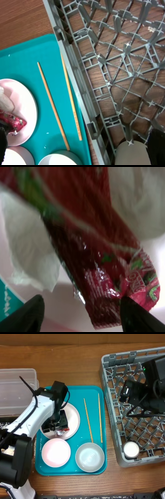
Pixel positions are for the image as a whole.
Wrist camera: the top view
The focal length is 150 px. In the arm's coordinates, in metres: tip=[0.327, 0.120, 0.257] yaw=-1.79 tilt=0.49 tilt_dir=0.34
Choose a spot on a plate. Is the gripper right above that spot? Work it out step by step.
Plate: pixel (25, 107)
Spot straight below the gripper: (107, 95)
Gap right in the picture ≈ -0.220 m
Gap up in the picture ≈ -0.045 m
Picture right, in the arm's axes = (cos(yaw), sin(yaw)) = (cos(-1.79), sin(-1.79)) = (-0.217, -0.976)
Picture up, in the arm's axes = (-sin(yaw), cos(yaw)) = (0.976, -0.217)
Move = gap right · picture right + gap up · picture up = -0.220 · (-0.217, -0.976) + (-0.045) · (0.976, -0.217) = (0.004, 0.224) m
Target = tip + move = (0.327, 0.120) + (0.004, 0.224) = (0.331, 0.344) m
Length of the move = √(0.004² + 0.224²) = 0.224 m
Lined up (within 0.02 m)? 0.224 ≥ 0.02, so no
